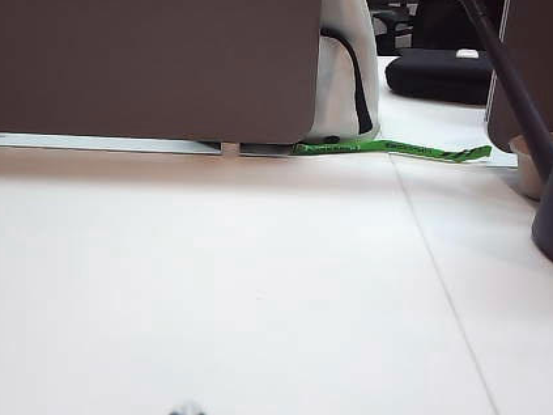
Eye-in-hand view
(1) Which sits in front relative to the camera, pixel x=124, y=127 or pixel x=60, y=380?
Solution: pixel x=60, y=380
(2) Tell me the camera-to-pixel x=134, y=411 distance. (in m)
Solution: 0.341
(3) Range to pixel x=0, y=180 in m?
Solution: 0.637
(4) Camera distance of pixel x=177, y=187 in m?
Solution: 0.634
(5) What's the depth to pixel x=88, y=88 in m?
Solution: 0.688
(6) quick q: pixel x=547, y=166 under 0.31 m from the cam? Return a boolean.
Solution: False
